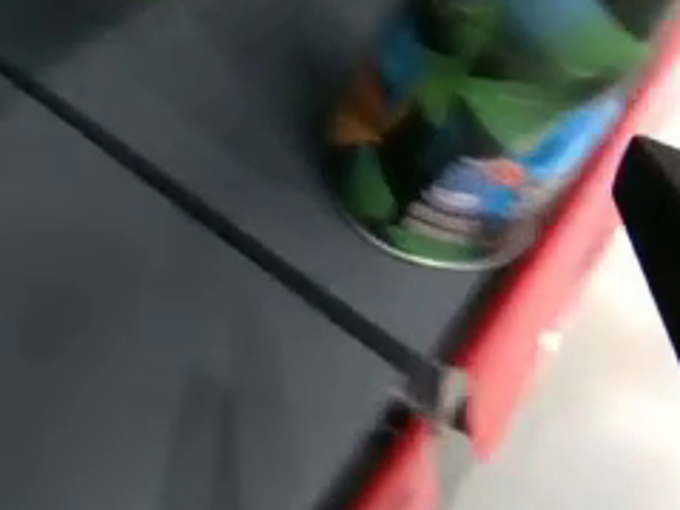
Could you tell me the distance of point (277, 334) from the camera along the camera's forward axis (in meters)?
0.24

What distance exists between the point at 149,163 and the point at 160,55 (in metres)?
0.04

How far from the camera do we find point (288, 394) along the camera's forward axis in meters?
0.23

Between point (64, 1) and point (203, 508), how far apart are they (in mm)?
165

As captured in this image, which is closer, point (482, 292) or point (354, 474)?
point (354, 474)

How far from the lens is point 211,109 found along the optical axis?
0.909 ft

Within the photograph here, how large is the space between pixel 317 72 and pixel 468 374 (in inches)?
4.11

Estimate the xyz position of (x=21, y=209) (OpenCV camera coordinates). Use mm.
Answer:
(-84, -12, 240)

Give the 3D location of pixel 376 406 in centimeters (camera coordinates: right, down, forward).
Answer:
(0.8, 3.7, 23.7)

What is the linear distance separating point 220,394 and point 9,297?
0.188ft

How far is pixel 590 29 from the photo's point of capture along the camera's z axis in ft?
0.66

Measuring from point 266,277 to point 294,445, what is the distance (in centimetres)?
4.6

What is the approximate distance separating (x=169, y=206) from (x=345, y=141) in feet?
0.17

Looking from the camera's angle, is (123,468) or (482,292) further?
(482,292)

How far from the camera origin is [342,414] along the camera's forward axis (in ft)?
0.76

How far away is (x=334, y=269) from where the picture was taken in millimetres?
257

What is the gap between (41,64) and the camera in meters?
0.27

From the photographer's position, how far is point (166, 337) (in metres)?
0.23

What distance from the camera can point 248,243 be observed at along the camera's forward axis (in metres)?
0.26

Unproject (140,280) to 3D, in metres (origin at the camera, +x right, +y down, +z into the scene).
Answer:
(-0.052, 0.007, 0.238)
